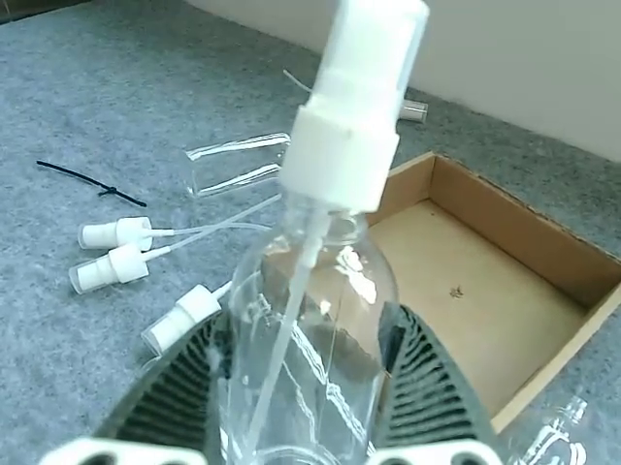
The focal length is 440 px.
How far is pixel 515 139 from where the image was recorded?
421mm

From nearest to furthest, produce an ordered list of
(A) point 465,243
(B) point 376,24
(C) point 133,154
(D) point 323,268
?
(B) point 376,24 < (D) point 323,268 < (A) point 465,243 < (C) point 133,154

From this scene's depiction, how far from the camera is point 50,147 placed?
36.8cm

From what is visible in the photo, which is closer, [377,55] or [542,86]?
[377,55]

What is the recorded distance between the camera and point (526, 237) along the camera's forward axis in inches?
11.48

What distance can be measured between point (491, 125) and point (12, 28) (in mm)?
578

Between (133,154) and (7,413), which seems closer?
(7,413)

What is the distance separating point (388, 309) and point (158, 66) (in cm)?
46.9

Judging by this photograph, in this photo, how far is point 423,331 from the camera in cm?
10.7

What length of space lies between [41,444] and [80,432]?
1.8cm

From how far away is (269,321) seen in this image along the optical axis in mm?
102

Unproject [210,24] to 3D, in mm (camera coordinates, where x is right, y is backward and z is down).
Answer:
(-145, -571, -272)

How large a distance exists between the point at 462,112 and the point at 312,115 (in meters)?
0.407

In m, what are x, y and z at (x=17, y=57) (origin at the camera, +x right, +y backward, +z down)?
(-0.335, -0.480, -0.194)

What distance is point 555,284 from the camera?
28.8 centimetres

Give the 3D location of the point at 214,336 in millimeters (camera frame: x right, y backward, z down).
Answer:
(-26, -108, 25)

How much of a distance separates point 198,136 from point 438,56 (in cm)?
25.6

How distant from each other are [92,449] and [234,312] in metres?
0.044

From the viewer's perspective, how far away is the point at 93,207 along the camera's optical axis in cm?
32.1

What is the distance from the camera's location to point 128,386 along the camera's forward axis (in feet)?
0.753

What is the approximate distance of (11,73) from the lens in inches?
17.87

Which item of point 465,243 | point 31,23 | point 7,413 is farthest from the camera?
point 31,23
